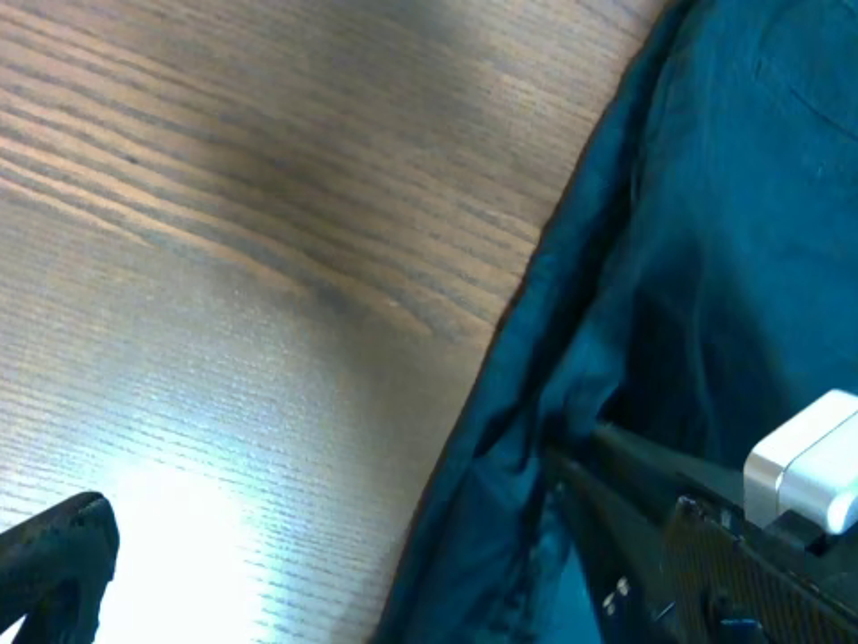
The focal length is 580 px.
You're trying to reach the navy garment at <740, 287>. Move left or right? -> Right
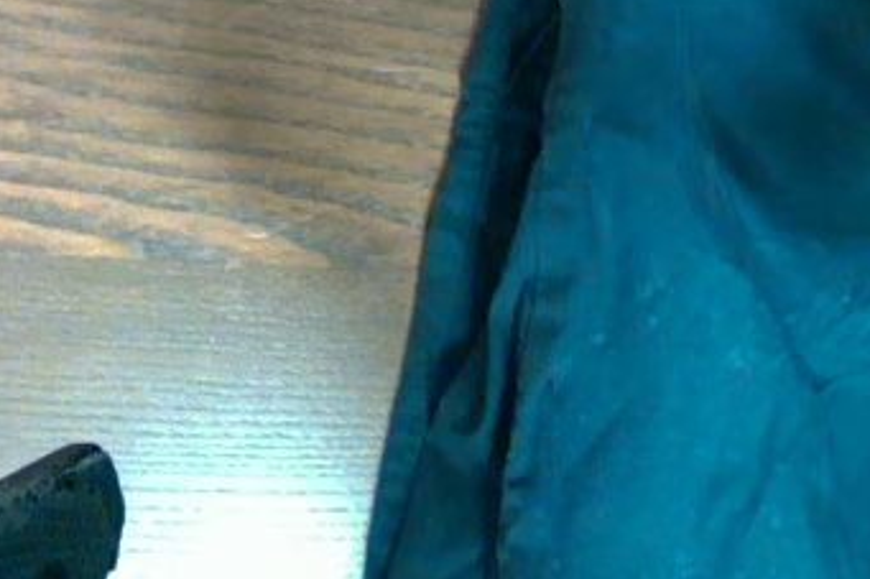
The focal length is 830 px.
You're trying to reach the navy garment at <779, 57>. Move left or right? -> Right
